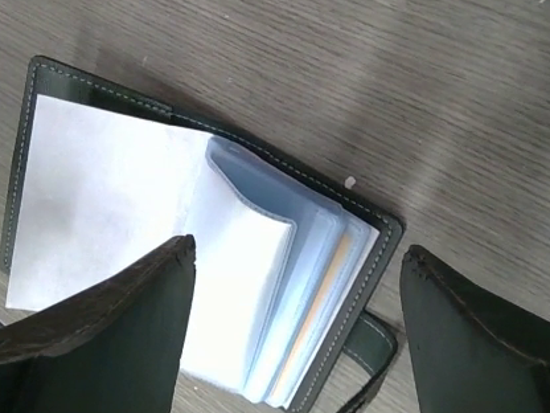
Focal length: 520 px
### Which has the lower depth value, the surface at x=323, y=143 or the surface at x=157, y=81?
The surface at x=323, y=143

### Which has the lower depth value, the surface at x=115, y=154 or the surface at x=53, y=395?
The surface at x=53, y=395

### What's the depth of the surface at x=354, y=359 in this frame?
20 cm

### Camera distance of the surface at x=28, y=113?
20 cm

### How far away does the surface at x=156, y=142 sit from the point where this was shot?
20 cm

